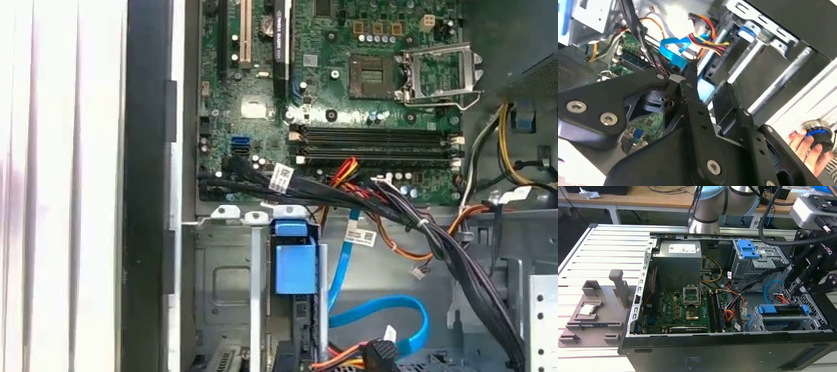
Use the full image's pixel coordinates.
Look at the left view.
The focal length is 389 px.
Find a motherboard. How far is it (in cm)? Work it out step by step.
Location: (369, 68)
Opposite edges: (201, 81), (471, 88)
Size in pixels = sqrt((471 - 201)^2 + (88 - 81)^2) = 270 px
True size: about 24.1 cm
Distance = focal length * true size / size in pixels = 389 * 24.1 / 270 = 34.7 cm
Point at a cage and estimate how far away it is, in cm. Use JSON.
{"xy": [228, 283], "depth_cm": 35.7}
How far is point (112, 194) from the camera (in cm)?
35.5
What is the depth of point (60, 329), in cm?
34.7
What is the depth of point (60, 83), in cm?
35.3
